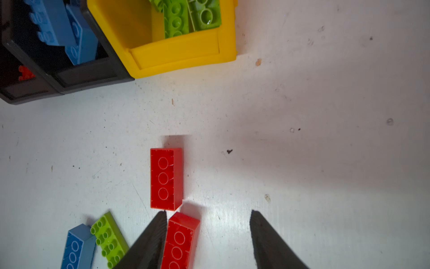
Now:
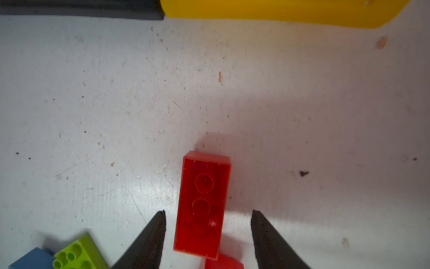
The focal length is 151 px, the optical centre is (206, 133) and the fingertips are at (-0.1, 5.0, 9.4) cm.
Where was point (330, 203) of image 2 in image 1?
[251, 169]
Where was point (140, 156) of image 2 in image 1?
[135, 156]
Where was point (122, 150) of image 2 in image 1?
[125, 154]
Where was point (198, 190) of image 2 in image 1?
[160, 168]
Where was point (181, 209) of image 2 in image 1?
[152, 181]
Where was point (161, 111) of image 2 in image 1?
[144, 127]
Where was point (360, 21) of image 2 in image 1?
[222, 60]
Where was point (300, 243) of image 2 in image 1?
[237, 202]
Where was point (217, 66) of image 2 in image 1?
[170, 95]
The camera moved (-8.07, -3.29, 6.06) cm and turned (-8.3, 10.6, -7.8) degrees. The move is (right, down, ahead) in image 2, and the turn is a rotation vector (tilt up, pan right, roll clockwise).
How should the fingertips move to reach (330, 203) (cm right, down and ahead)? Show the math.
Same point in image 1: (251, 169)
Lens distortion: small
Corrected for the turn = (251, 169) rotated by (8.3, -10.6, 7.8) degrees = (218, 149)
Disparity in x = 218 - 330 = -112 px
Pixels from centre = 218 - 206 = 12 px
Depth = (focal length * move right - pixels from centre * move ahead) / disparity = (151 * (-8.07) - 12 * 6.06) / (-112) = (-1218.57 - 72.72) / (-112) = -1291.29 / (-112) = 11.5 cm
Right of the camera ≈ 9.5 cm
Down from the camera ≈ 5.0 cm
From the fingertips = (right, down, depth) - fingertips = (9.5, 5.0, 11.5) - (-0.1, 5.0, 9.4) = (9.6, 0.0, 2.1) cm
Between the fingers? no
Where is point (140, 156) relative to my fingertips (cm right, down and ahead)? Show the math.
Same point in image 1: (135, 156)
Lens distortion: small
Corrected for the turn = (135, 156) rotated by (8.3, -10.6, 7.8) degrees = (97, 122)
Disparity in x = 97 - 140 = -43 px
Pixels from centre = 97 - 206 = -109 px
Depth = (focal length * move right - pixels from centre * move ahead) / disparity = (151 * (-8.07) - (-109) * 6.06) / (-43) = (-1218.57 - (-660.54)) / (-43) = -558.03 / (-43) = 13.0 cm
Right of the camera ≈ -5.7 cm
Down from the camera ≈ 1.8 cm
From the fingertips = (right, down, depth) - fingertips = (-5.7, 1.8, 13.0) - (-0.1, 5.0, 9.4) = (-5.6, -3.2, 3.6) cm
Between the fingers? no
